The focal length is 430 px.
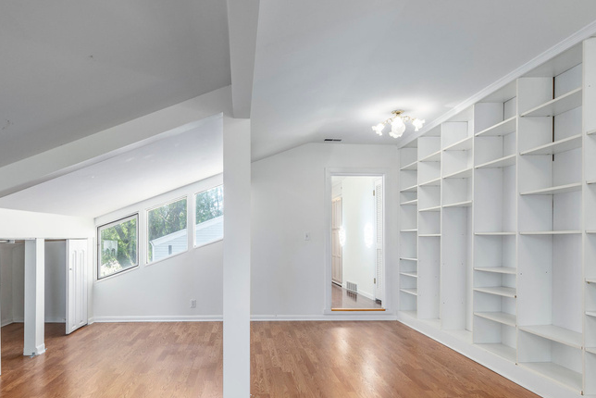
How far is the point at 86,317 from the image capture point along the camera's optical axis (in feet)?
19.2

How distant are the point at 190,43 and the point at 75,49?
58 centimetres

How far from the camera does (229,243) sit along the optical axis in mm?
2991

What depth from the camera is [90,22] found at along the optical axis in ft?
5.50

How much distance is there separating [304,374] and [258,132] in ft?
8.51

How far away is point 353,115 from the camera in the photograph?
5.12 meters

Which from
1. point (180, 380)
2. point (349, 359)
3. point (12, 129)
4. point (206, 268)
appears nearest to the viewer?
point (12, 129)

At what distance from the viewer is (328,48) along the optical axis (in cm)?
299

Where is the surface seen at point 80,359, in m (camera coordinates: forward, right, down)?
(4.14, -2.25, 1.66)

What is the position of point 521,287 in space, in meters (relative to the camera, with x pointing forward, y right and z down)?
(3.92, 1.89, 0.78)

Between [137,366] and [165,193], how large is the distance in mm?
3098

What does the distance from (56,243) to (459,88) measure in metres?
5.55

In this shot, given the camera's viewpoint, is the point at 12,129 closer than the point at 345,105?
Yes

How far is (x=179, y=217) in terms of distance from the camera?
6583 millimetres

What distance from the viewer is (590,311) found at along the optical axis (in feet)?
10.3

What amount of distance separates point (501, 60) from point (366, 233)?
17.8 feet

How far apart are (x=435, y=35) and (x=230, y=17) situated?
199 cm

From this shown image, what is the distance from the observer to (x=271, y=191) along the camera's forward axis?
6.53 metres

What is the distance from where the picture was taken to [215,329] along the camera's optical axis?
230 inches

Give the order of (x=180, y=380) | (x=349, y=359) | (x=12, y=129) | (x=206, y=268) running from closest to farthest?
(x=12, y=129)
(x=180, y=380)
(x=349, y=359)
(x=206, y=268)

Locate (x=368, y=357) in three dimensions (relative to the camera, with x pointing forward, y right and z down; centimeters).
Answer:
(451, 72, 167)

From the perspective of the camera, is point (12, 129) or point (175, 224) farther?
point (175, 224)
